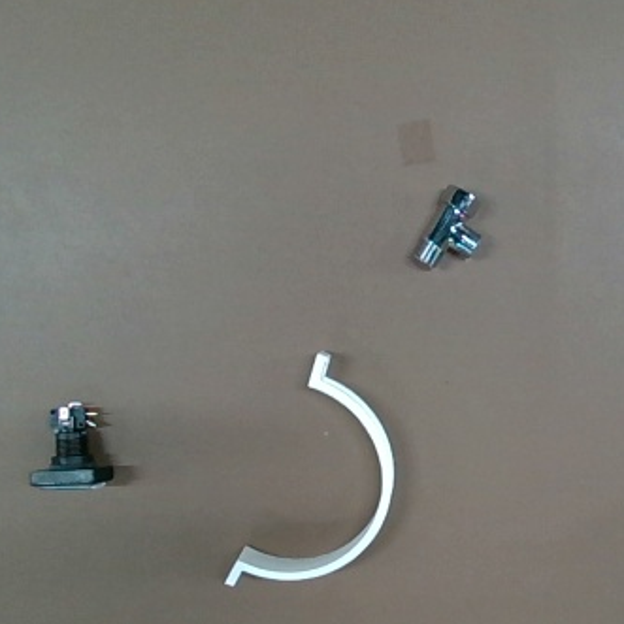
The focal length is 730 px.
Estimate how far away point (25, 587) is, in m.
0.59
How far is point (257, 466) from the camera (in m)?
0.57
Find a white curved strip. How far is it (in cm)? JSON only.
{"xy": [257, 564], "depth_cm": 56.1}
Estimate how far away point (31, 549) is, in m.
0.58
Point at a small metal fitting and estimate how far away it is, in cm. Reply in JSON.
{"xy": [453, 236], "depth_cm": 52.2}
